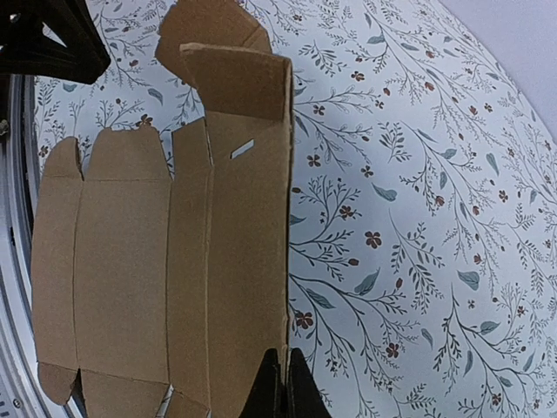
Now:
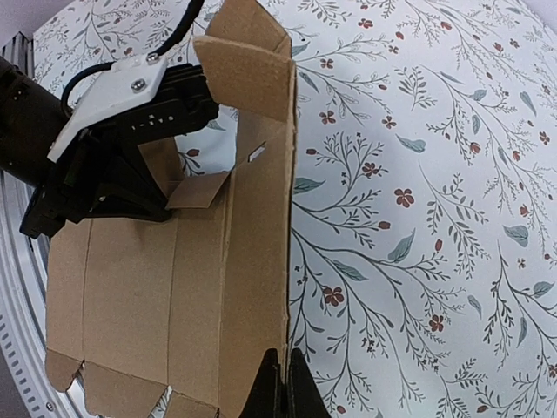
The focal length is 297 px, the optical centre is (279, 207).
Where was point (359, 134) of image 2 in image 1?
[339, 179]
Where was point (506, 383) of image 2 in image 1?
[453, 407]
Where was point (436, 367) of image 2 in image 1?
[390, 389]
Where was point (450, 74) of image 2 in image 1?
[426, 132]
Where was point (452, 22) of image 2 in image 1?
[436, 83]
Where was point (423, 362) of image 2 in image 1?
[379, 384]
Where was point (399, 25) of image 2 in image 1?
[388, 82]
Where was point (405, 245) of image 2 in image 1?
[370, 280]
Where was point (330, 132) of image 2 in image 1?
[314, 175]
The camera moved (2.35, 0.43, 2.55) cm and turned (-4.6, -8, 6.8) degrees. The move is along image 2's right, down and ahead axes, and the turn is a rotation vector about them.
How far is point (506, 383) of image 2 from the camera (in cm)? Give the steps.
In image 1: (453, 407)
Lens distortion: too large to triangulate
Depth by eye ~ 17.7 cm
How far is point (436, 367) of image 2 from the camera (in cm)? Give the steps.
In image 1: (390, 389)
Lens distortion: too large to triangulate
Depth by eye ~ 19.0 cm
